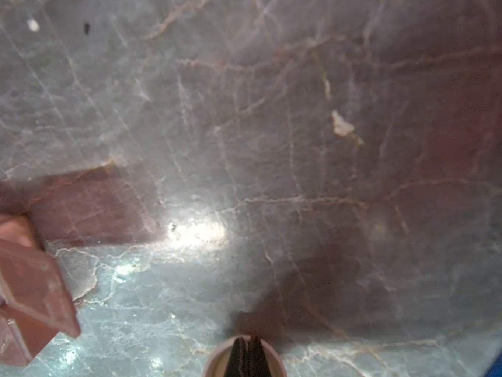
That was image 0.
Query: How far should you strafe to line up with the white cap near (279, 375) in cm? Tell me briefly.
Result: 1.6 centimeters to the right.
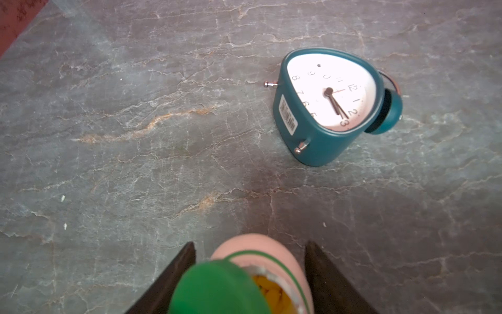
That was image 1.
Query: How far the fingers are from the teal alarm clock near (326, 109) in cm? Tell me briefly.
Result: Something like 11.7 centimeters.
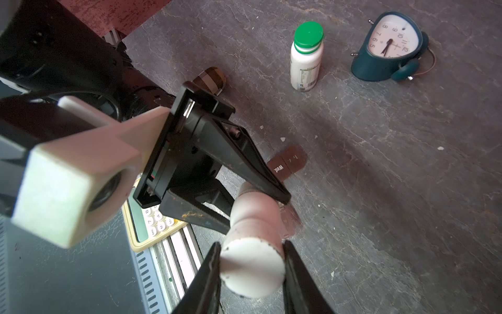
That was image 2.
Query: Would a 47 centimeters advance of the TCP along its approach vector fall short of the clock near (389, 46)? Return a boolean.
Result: False
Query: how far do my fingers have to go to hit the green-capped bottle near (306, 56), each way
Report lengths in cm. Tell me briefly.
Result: 9.1 centimeters to the right, 8.8 centimeters up and 23.5 centimeters forward in the gripper frame.
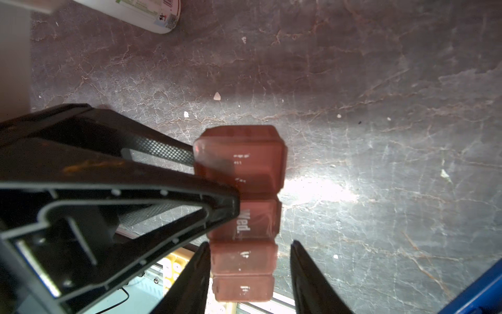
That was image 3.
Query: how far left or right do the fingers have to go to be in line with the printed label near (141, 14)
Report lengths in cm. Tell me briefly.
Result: 9.3 centimeters to the left, roughly.
